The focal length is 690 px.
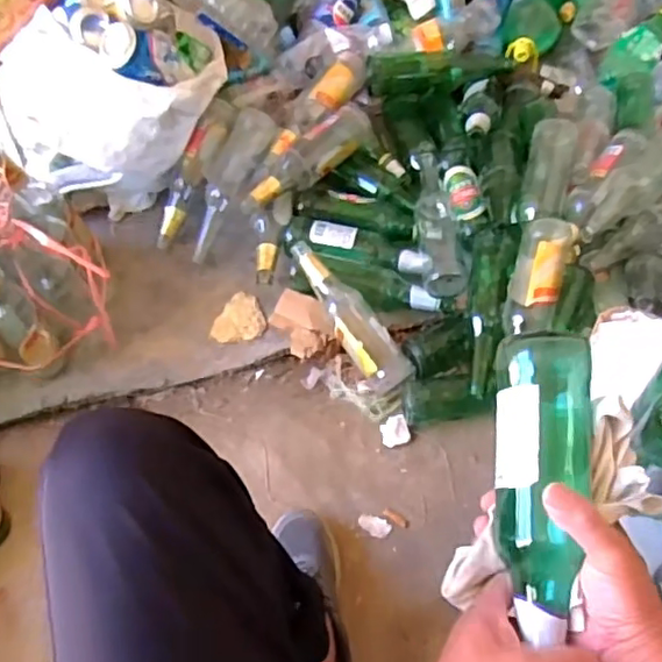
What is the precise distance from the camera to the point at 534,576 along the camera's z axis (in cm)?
47.8

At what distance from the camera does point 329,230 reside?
3.615 ft

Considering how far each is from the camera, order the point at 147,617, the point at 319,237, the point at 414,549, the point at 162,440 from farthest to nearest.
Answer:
the point at 319,237 > the point at 414,549 > the point at 162,440 > the point at 147,617

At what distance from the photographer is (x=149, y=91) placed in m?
1.071

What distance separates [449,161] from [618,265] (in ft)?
1.030

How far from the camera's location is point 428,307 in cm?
106.2

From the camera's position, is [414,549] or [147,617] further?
[414,549]

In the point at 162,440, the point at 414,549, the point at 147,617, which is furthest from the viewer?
the point at 414,549

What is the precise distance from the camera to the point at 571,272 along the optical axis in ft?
3.240

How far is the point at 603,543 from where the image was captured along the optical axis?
1.409 ft

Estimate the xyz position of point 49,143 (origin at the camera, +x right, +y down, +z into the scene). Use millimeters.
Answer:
(-420, -273, 1113)

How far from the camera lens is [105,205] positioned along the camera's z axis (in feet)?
3.959

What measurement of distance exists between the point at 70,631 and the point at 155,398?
0.638 metres

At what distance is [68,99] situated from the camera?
108.7 cm

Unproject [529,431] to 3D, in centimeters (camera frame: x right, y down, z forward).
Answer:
(13.9, 7.0, 47.3)

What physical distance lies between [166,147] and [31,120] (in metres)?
0.193

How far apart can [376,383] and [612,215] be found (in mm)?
405

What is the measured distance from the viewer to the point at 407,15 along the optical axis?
1318mm

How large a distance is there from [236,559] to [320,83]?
914 mm

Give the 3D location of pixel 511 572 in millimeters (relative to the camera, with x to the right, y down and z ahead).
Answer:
(129, 173, 473)

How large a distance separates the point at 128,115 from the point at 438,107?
528 millimetres

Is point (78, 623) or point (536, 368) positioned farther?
point (536, 368)

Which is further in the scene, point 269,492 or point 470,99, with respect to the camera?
point 470,99
